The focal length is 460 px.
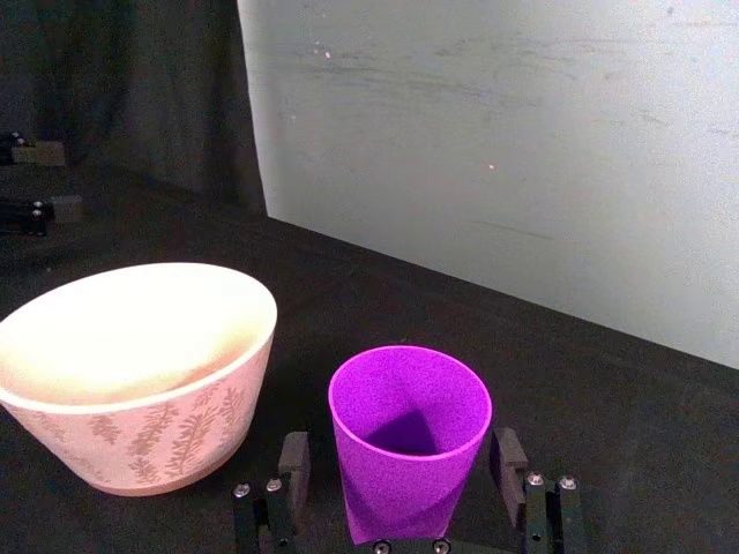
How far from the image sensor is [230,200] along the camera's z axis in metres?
0.895

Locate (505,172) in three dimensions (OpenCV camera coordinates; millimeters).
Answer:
(204, -158, 680)

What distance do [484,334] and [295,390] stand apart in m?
0.156

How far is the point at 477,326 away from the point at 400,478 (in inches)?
9.06

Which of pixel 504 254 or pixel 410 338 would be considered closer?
pixel 410 338

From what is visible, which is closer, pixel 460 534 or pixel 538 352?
pixel 460 534

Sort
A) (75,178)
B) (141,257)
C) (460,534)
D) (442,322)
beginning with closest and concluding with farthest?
(460,534), (442,322), (141,257), (75,178)

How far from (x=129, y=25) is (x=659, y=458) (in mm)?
907

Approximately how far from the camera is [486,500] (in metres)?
0.243

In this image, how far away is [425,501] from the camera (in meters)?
0.165

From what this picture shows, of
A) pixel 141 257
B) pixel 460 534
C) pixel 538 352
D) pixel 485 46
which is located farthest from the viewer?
pixel 485 46

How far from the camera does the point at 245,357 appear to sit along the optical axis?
0.209 m

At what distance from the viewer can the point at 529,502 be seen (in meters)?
0.130

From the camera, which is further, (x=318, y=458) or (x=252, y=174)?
(x=252, y=174)

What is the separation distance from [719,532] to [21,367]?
0.358 m

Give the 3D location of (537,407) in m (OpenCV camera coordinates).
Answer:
(0.111, 0.086, 0.298)

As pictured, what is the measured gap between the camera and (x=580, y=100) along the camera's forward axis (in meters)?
0.588

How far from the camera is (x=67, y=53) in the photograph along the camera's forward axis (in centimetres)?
70.9

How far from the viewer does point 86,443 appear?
182 mm

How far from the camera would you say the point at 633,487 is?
249 millimetres

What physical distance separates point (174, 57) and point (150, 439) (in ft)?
2.577

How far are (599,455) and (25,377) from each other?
0.314m

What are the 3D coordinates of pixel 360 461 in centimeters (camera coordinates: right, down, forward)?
(-0.3, 6.6, 16.3)
